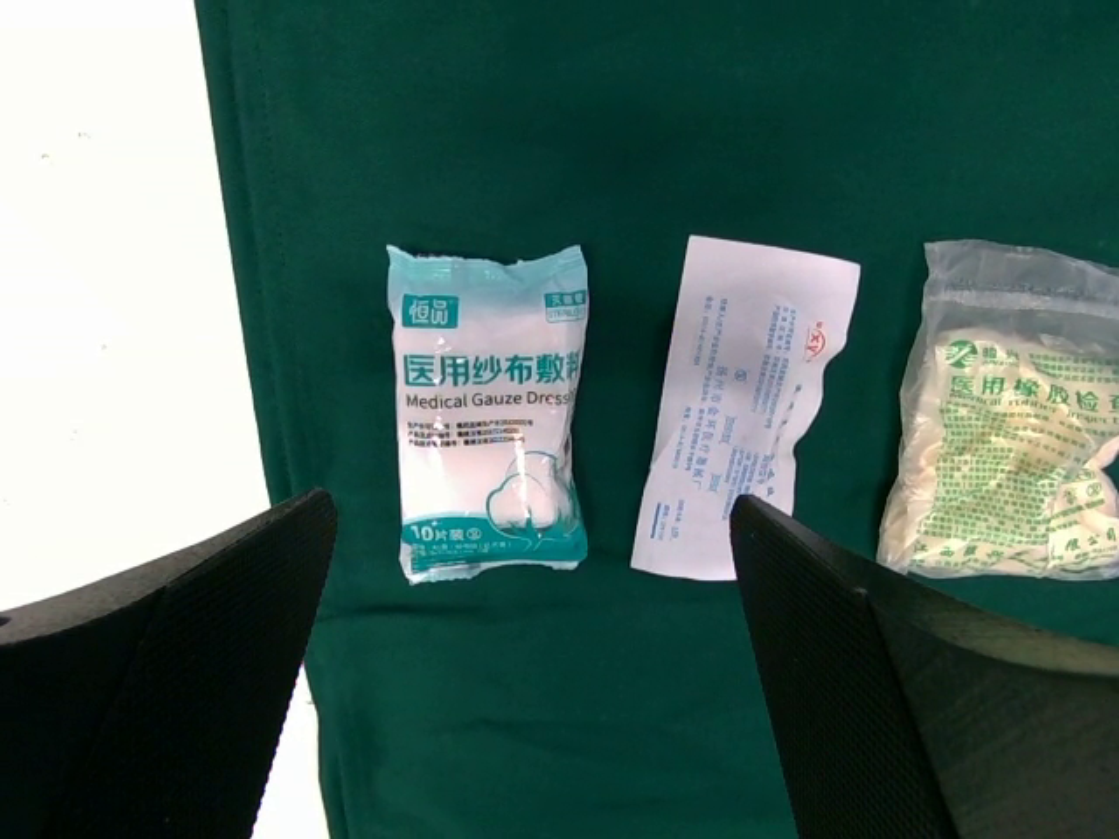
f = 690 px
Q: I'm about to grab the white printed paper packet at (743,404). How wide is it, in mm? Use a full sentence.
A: The true width of the white printed paper packet at (743,404) is 50 mm.
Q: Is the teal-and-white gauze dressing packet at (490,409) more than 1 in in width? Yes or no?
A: yes
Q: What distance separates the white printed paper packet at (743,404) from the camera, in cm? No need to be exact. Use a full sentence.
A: Looking through the camera, the white printed paper packet at (743,404) is about 21 cm away.
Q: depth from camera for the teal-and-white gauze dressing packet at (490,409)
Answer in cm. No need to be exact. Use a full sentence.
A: The camera sees the teal-and-white gauze dressing packet at (490,409) at a depth of 20 cm.
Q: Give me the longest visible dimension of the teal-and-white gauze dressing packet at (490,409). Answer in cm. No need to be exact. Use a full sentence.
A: At its longest, the teal-and-white gauze dressing packet at (490,409) measures roughly 10 cm.
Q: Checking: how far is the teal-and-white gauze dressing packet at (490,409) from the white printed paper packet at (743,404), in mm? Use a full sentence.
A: Measured in 3D, the distance from the teal-and-white gauze dressing packet at (490,409) to the white printed paper packet at (743,404) is 80 mm.
